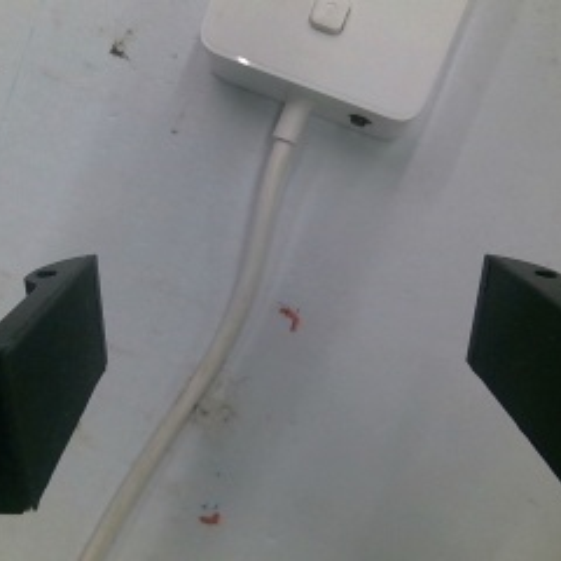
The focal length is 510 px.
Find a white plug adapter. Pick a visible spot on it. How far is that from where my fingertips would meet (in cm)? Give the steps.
Where the fingertips would meet: at (286, 314), depth: about 11.4 cm
White plug adapter: at (351, 54), depth: about 17.8 cm
Forward = object depth - fingertip depth = 17.8 - 11.4 = 6.4 cm
Right of the fingertips: about 2.9 cm
Down from the fingertips: about -8.7 cm
Straight-line distance = sqrt(forward^2 + right^2 + down^2) = sqrt(6.4^2 + 2.9^2 + (-8.7)^2) = 11.2 cm
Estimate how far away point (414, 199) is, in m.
0.21
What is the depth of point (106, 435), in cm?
22.8
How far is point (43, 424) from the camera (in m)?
0.08
